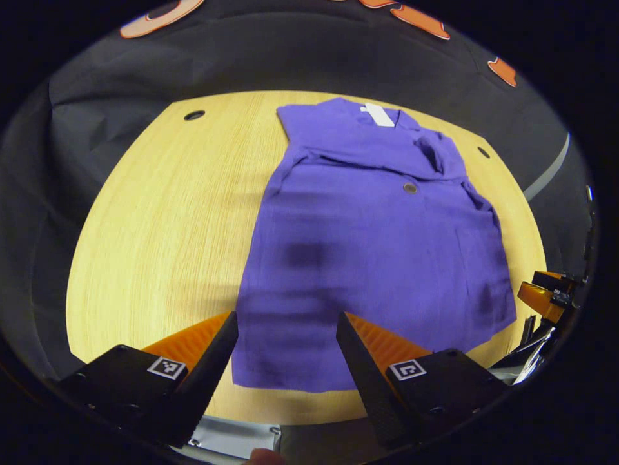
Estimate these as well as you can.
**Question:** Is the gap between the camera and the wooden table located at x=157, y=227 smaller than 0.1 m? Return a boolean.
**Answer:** False

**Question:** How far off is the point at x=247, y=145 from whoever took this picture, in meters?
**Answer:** ~0.33 m

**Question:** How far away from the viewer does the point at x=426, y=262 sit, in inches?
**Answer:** ~10 in

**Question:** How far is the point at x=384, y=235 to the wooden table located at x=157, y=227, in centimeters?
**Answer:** ~32 cm

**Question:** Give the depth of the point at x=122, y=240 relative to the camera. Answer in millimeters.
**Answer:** ~220 mm

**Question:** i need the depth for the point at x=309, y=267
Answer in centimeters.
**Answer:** ~23 cm

